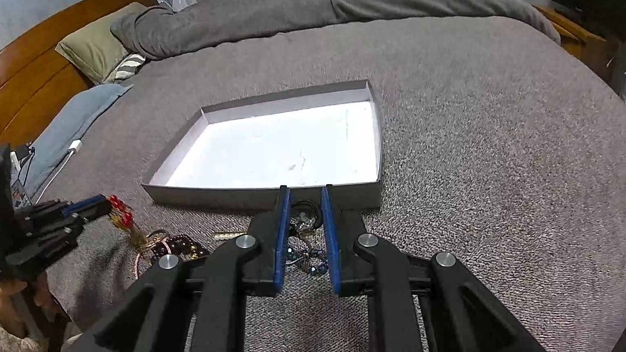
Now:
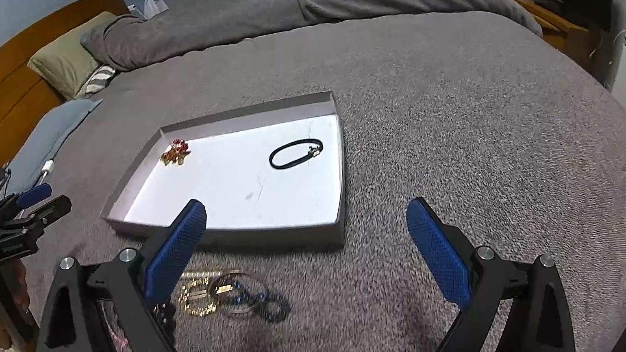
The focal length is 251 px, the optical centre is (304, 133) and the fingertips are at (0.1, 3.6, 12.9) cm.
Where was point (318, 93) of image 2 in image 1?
[355, 80]
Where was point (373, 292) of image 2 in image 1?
[406, 247]
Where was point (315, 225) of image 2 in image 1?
[358, 184]
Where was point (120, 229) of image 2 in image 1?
[161, 193]
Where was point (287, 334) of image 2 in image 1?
[327, 286]
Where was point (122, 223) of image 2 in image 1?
[163, 188]
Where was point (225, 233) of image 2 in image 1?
[268, 192]
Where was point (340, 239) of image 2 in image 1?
[377, 202]
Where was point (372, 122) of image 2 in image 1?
[402, 108]
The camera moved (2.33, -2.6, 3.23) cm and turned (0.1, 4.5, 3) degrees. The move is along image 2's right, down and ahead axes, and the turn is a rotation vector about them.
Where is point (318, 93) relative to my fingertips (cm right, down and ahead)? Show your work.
In image 1: (355, 80)
Lens distortion: too large to triangulate
Estimated depth ≈ 31.5 cm
Right of the camera = (x − centre x) × depth / focal length = (318 − 304) × 31.5 / 251 = 1.8 cm
Down from the camera = (y − centre y) × depth / focal length = (93 − 133) × 31.5 / 251 = -5.0 cm
From the fingertips = (right, down, depth) − fingertips = (1.8, -5.0, 31.5) − (0.1, 3.6, 12.9) = (1.7, -8.6, 18.6) cm
Between the fingers? no
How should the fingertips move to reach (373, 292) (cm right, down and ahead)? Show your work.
In image 1: (406, 247)
Lens distortion: too large to triangulate
Estimated depth ≈ 14.8 cm
Right of the camera ≈ 5.0 cm
Down from the camera ≈ 11.5 cm
From the fingertips = (right, down, depth) − fingertips = (5.0, 11.5, 14.8) − (0.1, 3.6, 12.9) = (4.9, 7.9, 1.9) cm
Between the fingers? no
